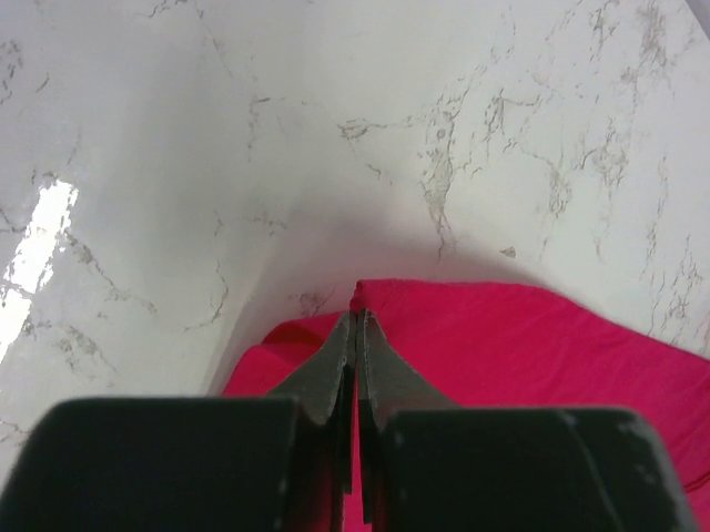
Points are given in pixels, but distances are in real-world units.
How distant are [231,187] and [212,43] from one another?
0.156 feet

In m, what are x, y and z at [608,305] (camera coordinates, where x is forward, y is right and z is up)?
(0.289, 0.165, -0.025)

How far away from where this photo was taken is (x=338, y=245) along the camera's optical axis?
0.603ft

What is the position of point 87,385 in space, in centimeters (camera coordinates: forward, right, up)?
(15.3, -9.8, -4.2)

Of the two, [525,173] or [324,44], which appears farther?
[525,173]

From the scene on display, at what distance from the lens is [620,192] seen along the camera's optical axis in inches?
10.29

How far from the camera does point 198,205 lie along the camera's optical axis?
0.505 feet

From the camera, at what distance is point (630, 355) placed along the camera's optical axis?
316mm

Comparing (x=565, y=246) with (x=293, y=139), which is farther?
(x=565, y=246)

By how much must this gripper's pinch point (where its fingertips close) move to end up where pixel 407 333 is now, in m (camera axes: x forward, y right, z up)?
(0.066, 0.025, -0.013)

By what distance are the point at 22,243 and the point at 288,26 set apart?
11.3 centimetres

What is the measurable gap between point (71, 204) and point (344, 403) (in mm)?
117

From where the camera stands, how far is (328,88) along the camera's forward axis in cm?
16.4

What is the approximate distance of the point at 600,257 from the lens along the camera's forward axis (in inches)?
10.62

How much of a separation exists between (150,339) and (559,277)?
0.219m

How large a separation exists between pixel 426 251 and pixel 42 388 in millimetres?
159

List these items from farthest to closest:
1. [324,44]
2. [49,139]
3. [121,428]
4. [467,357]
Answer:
1. [467,357]
2. [324,44]
3. [49,139]
4. [121,428]

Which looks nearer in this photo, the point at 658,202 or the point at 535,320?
the point at 535,320

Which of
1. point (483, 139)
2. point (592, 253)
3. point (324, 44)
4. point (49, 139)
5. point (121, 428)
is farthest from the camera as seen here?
point (592, 253)

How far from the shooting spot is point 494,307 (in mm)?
238

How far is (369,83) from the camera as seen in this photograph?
17.1 cm

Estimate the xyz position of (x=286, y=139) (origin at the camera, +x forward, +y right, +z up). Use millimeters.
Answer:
(162, -28, 48)

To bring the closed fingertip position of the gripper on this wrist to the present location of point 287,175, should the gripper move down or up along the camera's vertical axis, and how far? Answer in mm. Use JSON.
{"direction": "up", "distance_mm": 54}

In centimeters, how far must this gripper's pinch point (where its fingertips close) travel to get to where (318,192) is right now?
5.7

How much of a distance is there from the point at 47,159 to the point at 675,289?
38.6 cm

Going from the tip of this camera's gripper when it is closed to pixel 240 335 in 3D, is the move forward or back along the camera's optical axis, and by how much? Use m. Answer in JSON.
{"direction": "forward", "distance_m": 0.026}

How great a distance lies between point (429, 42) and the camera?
0.582 ft
